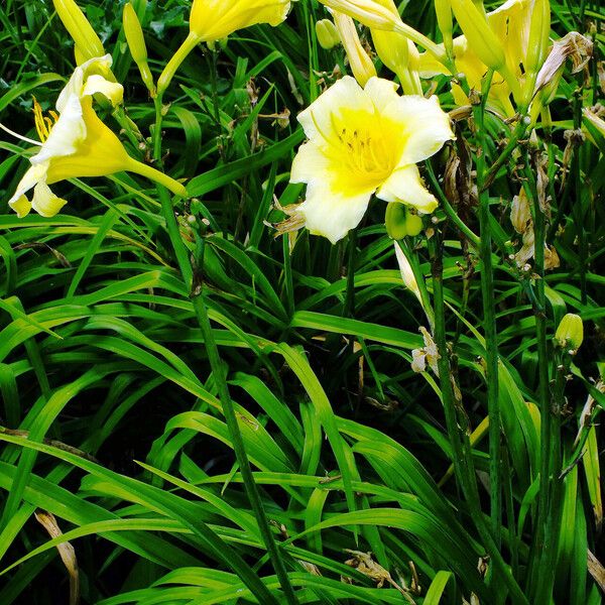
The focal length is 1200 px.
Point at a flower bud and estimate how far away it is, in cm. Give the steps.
Location: (354, 48)
Endpoints: (335, 10), (367, 80)
Apparent size = √((367 − 335)² + (80 − 10)²) = 77 px
Real size ≈ 4.3 cm
Depth = focal length × real size ÷ apparent size = 1200 × 4.3 ÷ 77 = 67.0 cm
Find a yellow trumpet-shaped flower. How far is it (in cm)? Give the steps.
Location: (79, 143)
Endpoints: (38, 212), (109, 56)
Apparent size = √((109 − 38)² + (212 − 56)²) = 171 px
Real size ≈ 9.0 cm
Depth = focal length × real size ÷ apparent size = 1200 × 9.0 ÷ 171 = 63.2 cm
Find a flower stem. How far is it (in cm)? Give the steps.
Location: (489, 325)
Endpoints: (489, 75), (497, 542)
Apparent size = √((497 − 489)² + (542 − 75)²) = 467 px
Real size ≈ 27.0 cm
Depth = focal length × real size ÷ apparent size = 1200 × 27.0 ÷ 467 = 69.4 cm
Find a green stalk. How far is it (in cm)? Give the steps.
Location: (222, 379)
Endpoints: (157, 97), (286, 601)
Apparent size = √((286 − 157)² + (601 − 97)²) = 520 px
Real size ≈ 28.7 cm
Depth = focal length × real size ÷ apparent size = 1200 × 28.7 ÷ 520 = 66.2 cm
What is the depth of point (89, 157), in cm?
63.5
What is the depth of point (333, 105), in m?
0.66
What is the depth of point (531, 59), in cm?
65.1
